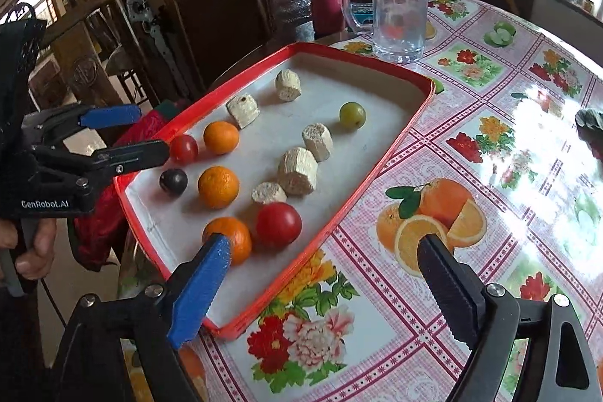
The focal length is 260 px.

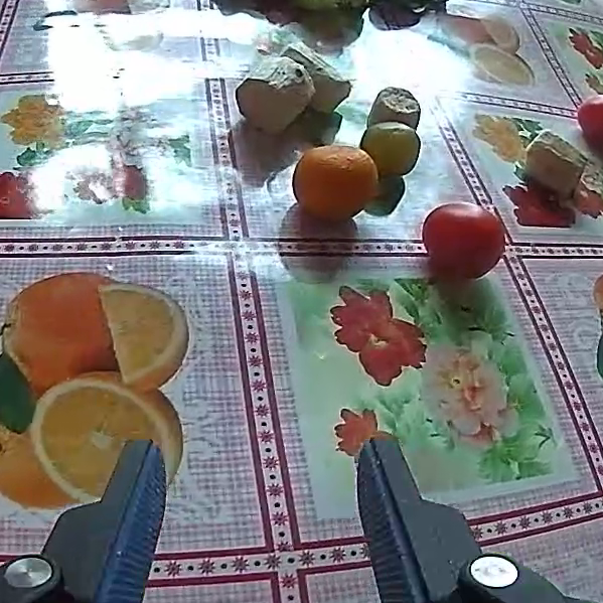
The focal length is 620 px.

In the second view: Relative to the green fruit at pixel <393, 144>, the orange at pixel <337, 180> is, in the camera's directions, 3.0 cm left, 2.3 cm down and 3.1 cm back.
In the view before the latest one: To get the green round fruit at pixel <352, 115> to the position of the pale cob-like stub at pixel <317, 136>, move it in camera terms 3.3 cm left, 2.3 cm down and 2.7 cm back.
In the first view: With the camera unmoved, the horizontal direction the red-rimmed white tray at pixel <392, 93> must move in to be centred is left.
